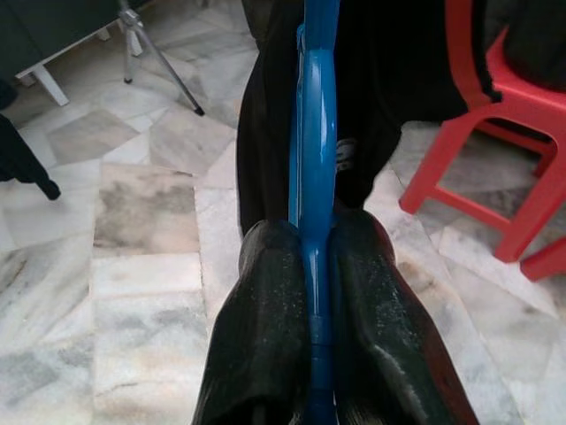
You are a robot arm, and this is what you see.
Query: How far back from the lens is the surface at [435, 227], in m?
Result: 1.034 m
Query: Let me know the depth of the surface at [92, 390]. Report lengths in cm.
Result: 83.0 cm
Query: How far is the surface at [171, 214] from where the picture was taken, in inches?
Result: 42.9 in
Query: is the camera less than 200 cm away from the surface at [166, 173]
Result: Yes
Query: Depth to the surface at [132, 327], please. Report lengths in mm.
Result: 905 mm
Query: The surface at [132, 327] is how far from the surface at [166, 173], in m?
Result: 0.502 m
